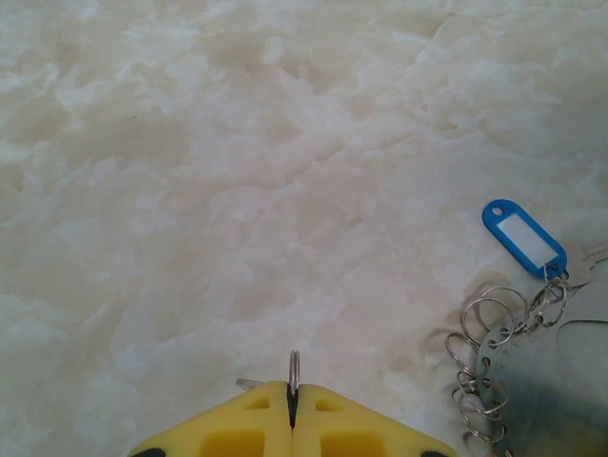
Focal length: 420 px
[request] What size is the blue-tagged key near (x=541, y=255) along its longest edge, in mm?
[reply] roughly 50mm
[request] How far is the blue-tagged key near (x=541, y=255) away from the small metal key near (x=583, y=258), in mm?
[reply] roughly 22mm
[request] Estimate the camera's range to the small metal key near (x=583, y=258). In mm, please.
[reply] roughly 209mm
